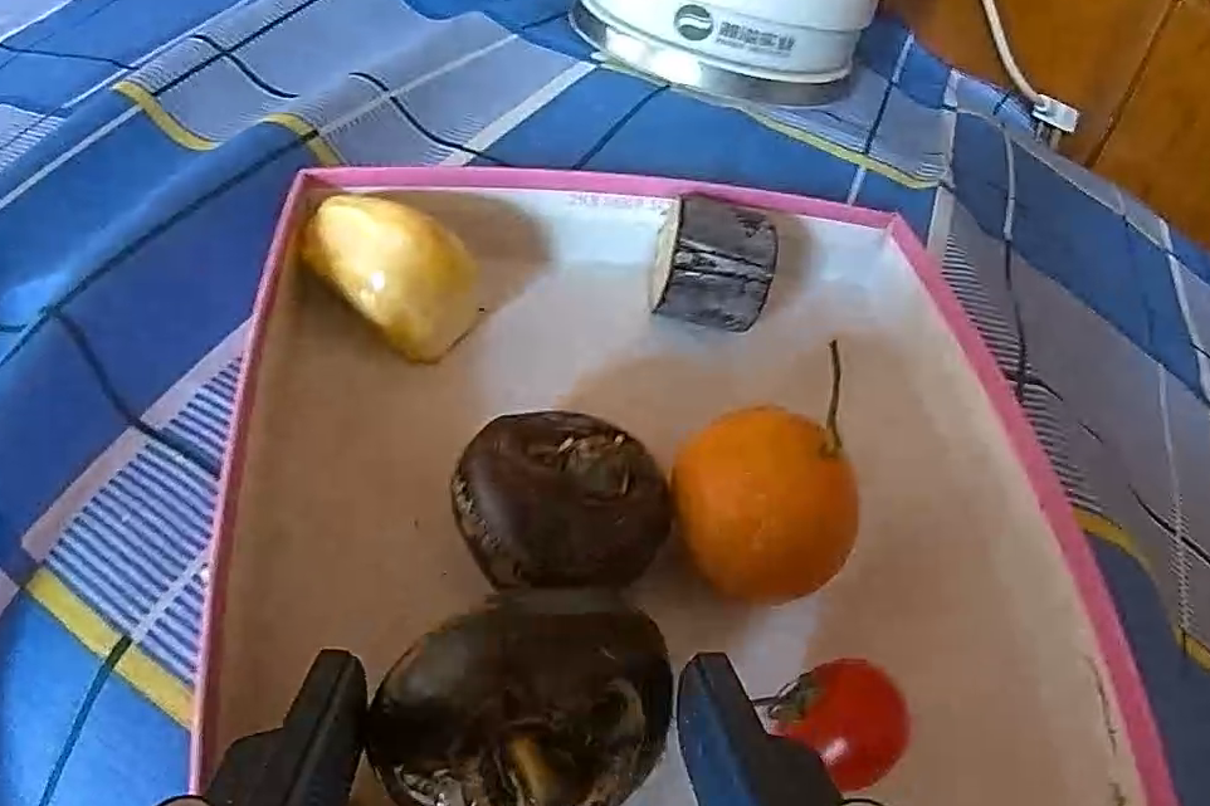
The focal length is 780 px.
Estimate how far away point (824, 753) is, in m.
0.127
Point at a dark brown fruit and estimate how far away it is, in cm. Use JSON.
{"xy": [560, 498], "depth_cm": 14.8}
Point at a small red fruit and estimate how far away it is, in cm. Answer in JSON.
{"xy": [855, 722], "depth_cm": 12.7}
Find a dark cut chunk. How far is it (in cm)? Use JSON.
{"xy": [721, 263], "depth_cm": 19.2}
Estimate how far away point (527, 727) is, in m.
0.103
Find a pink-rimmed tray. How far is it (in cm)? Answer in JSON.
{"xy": [1030, 463], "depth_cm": 16.8}
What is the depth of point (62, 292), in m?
0.168
